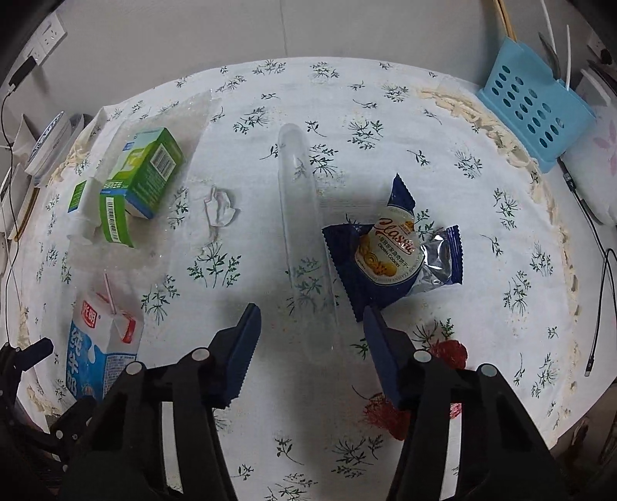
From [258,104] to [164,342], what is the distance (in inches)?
10.41

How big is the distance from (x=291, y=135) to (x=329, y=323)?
0.578 ft

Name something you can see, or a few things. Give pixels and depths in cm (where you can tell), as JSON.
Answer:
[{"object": "clear plastic tube", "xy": [305, 231]}, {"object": "light blue perforated basket", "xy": [534, 102]}, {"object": "red mesh scrap", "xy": [447, 353]}, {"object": "blue cookie wrapper", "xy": [393, 251], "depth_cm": 15.7}]

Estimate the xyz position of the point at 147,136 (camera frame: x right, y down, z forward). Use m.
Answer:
(-0.151, -0.105, 0.158)

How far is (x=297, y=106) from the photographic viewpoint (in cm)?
22.9

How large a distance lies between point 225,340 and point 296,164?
16.3 centimetres

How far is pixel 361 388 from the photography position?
14.3 centimetres

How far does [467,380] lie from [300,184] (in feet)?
0.589

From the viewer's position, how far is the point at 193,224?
0.609ft

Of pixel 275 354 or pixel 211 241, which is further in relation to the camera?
pixel 211 241

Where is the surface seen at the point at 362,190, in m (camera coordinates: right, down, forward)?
(0.040, -0.051, 0.191)

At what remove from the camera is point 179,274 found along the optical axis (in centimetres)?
17.2

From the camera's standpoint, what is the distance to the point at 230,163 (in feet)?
0.674

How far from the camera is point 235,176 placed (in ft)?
0.656

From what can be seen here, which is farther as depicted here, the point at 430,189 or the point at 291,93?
the point at 291,93

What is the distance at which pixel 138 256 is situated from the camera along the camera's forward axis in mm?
179

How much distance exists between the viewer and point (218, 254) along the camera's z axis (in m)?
0.176

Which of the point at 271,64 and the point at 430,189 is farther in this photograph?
the point at 271,64
